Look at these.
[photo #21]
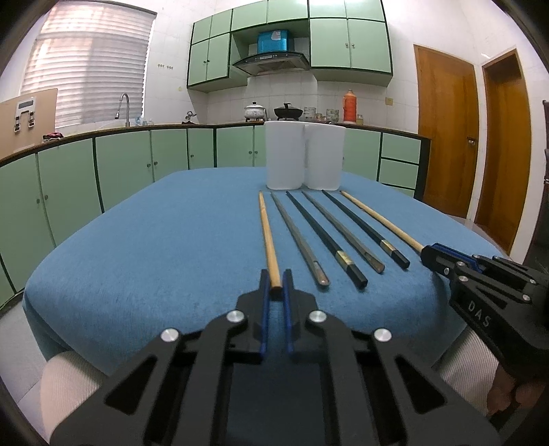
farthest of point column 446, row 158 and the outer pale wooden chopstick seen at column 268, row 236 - Point column 446, row 158
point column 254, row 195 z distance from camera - 0.33 m
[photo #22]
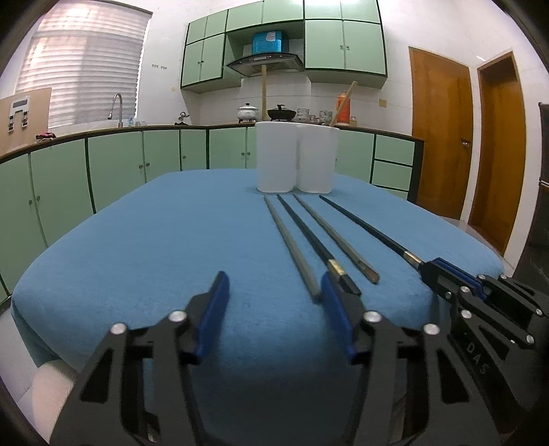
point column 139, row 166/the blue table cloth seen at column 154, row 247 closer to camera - The blue table cloth seen at column 154, row 247
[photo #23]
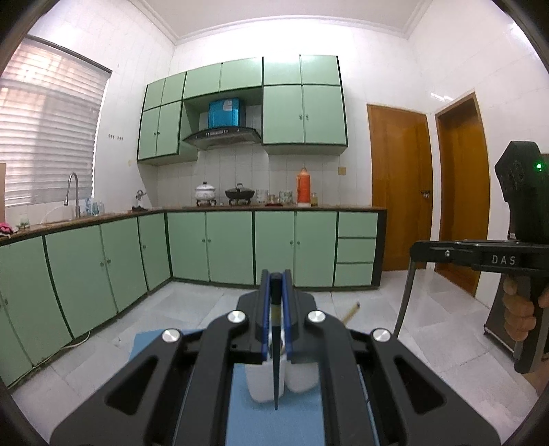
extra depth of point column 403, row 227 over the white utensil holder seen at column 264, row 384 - 1.97 m
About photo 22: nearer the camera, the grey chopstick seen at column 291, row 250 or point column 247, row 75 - The grey chopstick seen at column 291, row 250
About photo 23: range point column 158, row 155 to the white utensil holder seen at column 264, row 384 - 2.42 m
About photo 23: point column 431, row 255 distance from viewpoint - 0.14 m
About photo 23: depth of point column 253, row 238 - 1.90 m
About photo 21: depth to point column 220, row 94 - 2.44 m
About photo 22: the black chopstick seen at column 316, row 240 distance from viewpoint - 0.19 m
